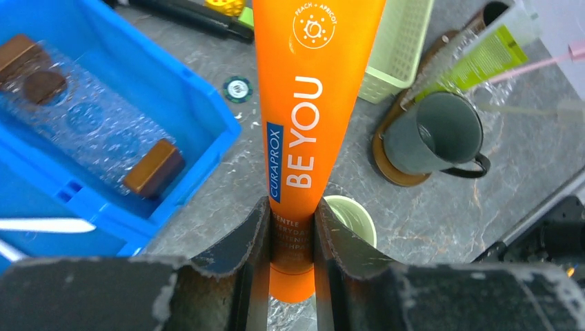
1. Which one is more in the foreground, pixel 359,206 or pixel 544,93? Tell me briefly.
Pixel 359,206 is nearer.
2. Which of the two, pixel 513,92 or pixel 308,207, is further from the camera? Tell me briefly.
Pixel 513,92 is further.
3. How far is pixel 445,156 to pixel 544,93? Roughly is fine. Tell me briefly.
roughly 33 centimetres
4. I'd like the distance from the camera to pixel 212,36. Roughly is fine. Tell me briefly.
About 42 centimetres from the camera.
5. please estimate depth for pixel 445,156
Roughly is fine. Tell me briefly.
The camera is 39 centimetres from pixel 445,156.
